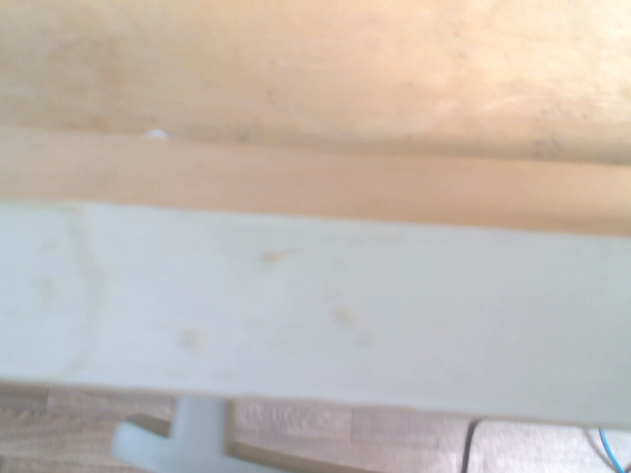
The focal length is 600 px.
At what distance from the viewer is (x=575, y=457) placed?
32.68 inches

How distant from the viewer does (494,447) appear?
32.87 inches

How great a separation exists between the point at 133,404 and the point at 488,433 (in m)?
0.501

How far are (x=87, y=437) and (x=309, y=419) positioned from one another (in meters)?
0.315

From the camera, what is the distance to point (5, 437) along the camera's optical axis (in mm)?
858

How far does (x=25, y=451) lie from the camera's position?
0.854 meters

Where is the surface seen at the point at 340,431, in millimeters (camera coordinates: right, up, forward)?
(34, -280, 843)

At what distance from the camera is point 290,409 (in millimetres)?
848

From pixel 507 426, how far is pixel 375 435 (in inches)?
7.23

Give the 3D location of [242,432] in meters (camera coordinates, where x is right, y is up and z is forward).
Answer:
(-0.106, -0.283, 0.851)

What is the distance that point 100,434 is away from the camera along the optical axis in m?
0.854

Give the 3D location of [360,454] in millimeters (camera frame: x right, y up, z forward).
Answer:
(61, -311, 838)

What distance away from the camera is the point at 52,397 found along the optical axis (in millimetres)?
863

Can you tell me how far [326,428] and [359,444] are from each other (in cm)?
5.0

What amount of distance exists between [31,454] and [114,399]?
140 millimetres

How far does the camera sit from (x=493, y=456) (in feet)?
2.733

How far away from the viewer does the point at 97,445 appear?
0.852 metres
